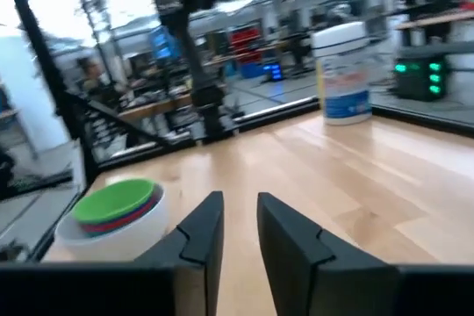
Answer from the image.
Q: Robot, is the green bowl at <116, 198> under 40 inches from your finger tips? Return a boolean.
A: True
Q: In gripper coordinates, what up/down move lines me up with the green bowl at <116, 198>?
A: Down 7.1 inches
